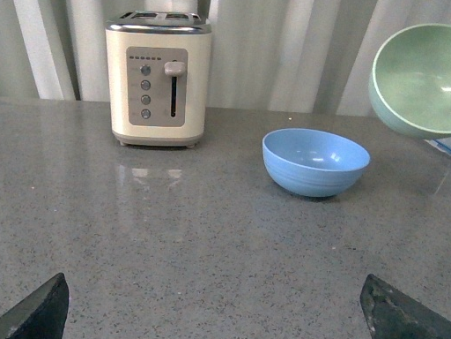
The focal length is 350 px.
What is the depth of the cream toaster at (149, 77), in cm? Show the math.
Real span ≈ 14.1 cm
Opposite edges: (109, 77), (207, 79)
Span in the image = √((207 − 109)² + (79 − 77)²) = 98 px
Distance = focal length × real span ÷ span in the image = 350 × 14.1 ÷ 98 = 50.4 cm
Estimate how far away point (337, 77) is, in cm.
75.2
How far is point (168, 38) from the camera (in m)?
0.467
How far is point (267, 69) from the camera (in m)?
0.743
